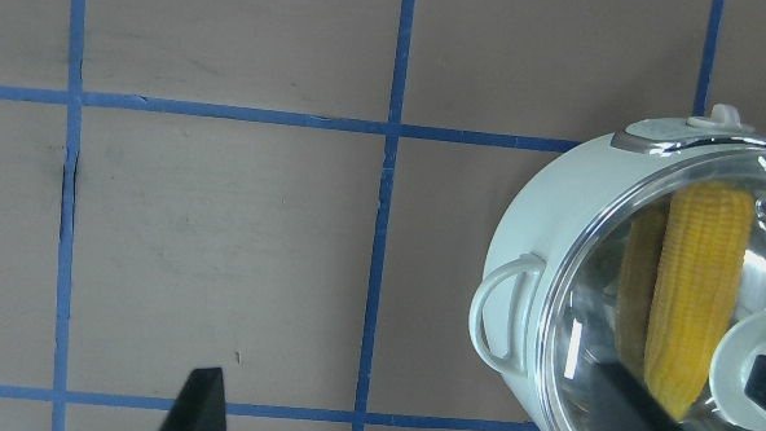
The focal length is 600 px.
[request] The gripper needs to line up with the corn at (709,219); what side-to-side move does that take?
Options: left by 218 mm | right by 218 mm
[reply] right by 218 mm
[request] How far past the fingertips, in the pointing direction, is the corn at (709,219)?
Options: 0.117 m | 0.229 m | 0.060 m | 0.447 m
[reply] 0.229 m
